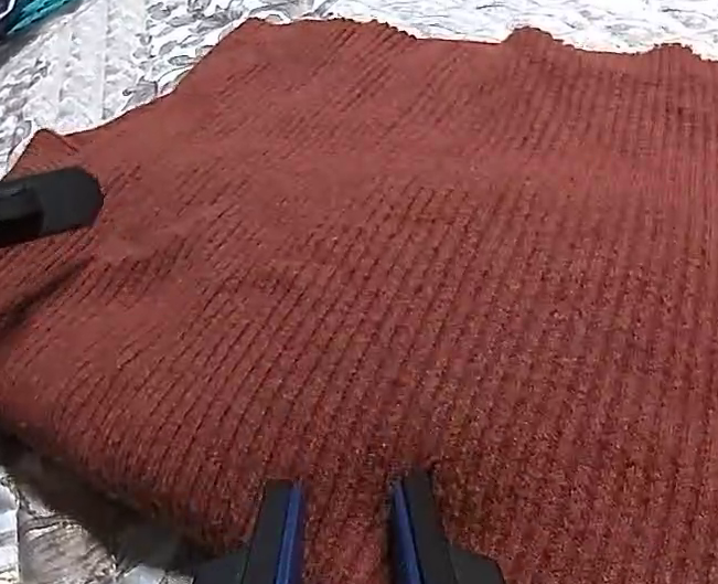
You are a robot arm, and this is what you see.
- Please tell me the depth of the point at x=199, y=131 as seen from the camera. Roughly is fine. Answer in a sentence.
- That's 233 millimetres.
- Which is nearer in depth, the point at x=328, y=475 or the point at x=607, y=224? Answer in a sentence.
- That would be the point at x=328, y=475.
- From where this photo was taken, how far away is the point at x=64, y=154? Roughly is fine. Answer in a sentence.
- The camera is 253 millimetres from the point at x=64, y=154.
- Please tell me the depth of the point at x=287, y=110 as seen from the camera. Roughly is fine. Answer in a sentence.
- It's 227 millimetres away.
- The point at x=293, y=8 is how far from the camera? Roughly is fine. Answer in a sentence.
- I'd say 348 millimetres.
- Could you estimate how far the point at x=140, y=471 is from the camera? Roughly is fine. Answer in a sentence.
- I'd estimate 136 millimetres.
